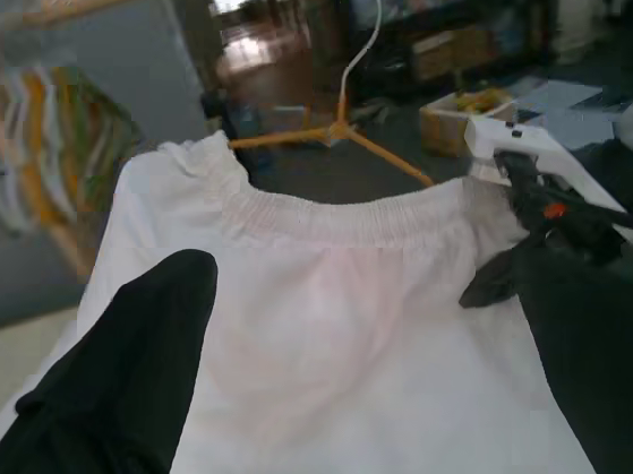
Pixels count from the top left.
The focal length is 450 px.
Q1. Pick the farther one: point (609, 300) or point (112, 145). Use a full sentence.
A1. Of point (609, 300) and point (112, 145), the one with the larger depth is point (112, 145).

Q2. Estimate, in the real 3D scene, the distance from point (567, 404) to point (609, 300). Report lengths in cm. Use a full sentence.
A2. distance from point (567, 404) to point (609, 300) is roughly 2.3 cm

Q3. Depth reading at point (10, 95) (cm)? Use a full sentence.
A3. The estimated depth of point (10, 95) from the camera is 51.8 cm.

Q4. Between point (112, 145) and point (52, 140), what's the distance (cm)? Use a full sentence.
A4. Point (112, 145) and point (52, 140) are 9.3 cm apart.

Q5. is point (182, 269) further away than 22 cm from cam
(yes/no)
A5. No.

